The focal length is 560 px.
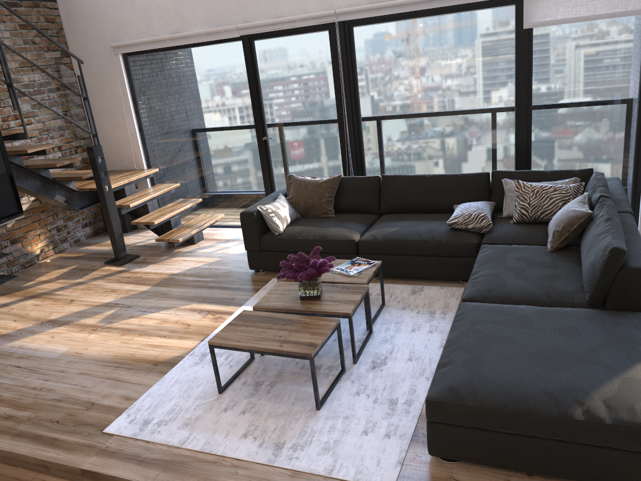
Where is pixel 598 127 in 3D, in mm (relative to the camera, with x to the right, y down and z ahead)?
(2368, -1037, 4735)

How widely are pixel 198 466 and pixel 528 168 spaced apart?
12.6 ft

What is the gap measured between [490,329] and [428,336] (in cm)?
77

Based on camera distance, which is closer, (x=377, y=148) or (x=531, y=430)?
(x=531, y=430)

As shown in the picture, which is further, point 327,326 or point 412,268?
point 412,268

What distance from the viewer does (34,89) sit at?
16.0 ft

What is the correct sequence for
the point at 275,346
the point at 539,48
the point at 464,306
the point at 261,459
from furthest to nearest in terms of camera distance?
the point at 539,48
the point at 464,306
the point at 275,346
the point at 261,459

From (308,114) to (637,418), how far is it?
4.28 metres

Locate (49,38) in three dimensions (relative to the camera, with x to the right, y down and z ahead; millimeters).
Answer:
(-2413, -1871, 4937)

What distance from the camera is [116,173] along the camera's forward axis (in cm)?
654

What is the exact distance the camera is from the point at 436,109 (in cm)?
518

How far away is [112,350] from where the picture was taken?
3.93 m

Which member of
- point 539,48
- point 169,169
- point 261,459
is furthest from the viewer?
point 169,169

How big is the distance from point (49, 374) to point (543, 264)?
3.32 metres

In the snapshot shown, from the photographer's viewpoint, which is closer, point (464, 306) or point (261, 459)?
point (261, 459)

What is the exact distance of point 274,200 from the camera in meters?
5.12

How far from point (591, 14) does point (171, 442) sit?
4.35 metres

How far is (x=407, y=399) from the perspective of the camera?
2.99 metres

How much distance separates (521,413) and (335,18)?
406 centimetres

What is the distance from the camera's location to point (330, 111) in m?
5.57

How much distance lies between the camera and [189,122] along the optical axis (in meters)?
6.21

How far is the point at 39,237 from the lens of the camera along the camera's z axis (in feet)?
20.0

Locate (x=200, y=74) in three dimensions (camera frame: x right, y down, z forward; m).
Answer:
(-1.28, -1.87, 5.94)
